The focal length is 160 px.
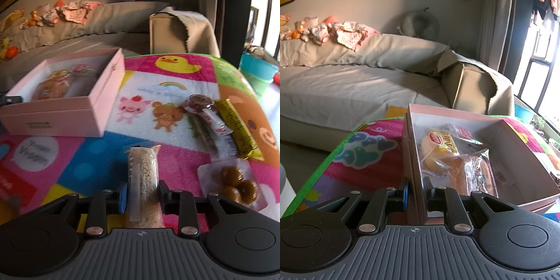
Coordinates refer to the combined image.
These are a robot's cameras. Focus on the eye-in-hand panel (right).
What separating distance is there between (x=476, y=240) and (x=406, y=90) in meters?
0.753

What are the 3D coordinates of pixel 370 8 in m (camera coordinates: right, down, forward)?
(-0.420, -1.161, 1.015)

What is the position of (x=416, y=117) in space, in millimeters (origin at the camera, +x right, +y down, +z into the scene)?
(-5, -37, 265)

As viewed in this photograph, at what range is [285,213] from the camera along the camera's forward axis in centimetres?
11.3

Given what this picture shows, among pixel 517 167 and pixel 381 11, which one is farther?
pixel 381 11

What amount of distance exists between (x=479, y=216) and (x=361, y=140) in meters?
0.226

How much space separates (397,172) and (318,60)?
1364 millimetres

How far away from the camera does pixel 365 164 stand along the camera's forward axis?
21.6 cm

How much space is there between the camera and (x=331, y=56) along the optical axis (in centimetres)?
103.3

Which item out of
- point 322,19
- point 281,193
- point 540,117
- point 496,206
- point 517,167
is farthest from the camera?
point 540,117

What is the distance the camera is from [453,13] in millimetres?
1025

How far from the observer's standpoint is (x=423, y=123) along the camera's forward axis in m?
0.272

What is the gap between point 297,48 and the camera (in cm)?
95.2

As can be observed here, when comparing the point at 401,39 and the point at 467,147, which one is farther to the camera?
the point at 401,39

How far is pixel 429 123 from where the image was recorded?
0.274m

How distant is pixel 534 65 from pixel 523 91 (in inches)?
25.61

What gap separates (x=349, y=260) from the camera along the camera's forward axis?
38 mm
